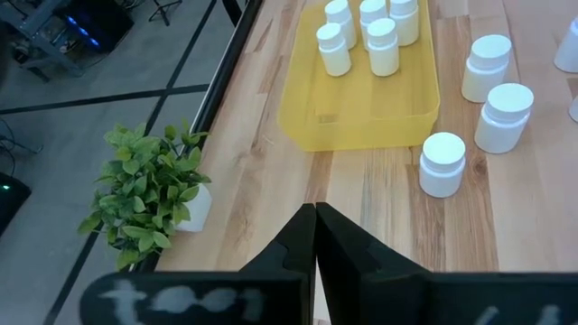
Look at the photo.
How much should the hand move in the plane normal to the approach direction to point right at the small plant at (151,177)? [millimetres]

left: 166 mm, down: 67 mm

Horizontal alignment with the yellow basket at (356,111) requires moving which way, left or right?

right

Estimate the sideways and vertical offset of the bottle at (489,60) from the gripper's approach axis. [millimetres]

right: 197 mm, up: 56 mm

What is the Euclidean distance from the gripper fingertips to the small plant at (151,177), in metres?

0.269 m

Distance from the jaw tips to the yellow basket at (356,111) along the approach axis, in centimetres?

32.1 cm

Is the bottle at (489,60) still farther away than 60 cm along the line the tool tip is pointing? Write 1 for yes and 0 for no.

0

